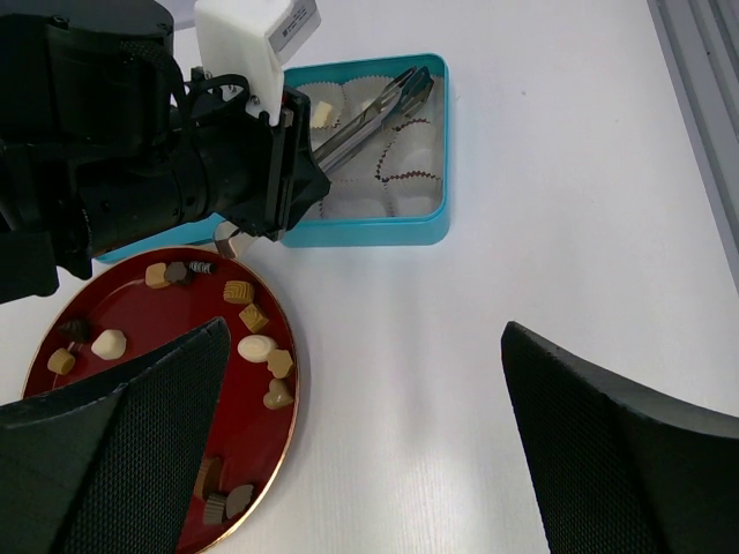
**Compute the norm of the vector from the plate @ (173, 313) to the surface at (42, 57). Use millimetres. Number only.**
349

**Compute the norm of the vector from the surface at (236, 324) to the surface at (139, 349). Use millimetres. Number only.**
112

**Compute the norm of the vector from the surface at (323, 84) to the surface at (552, 461). Use millimetres. Number only.**
478

**Compute the norm of the vector from the surface at (281, 374) to the surface at (622, 284). Use millimetres. Number only.**
319

**How far is the plate @ (173, 313) from me, looking through this camera, in millimetres? Number only.**
479

**How far does the camera sit from the surface at (236, 324), in millimetres? Number only.**
459

**How much distance separates the camera from the surface at (139, 349), in millimetres? Number only.**
474

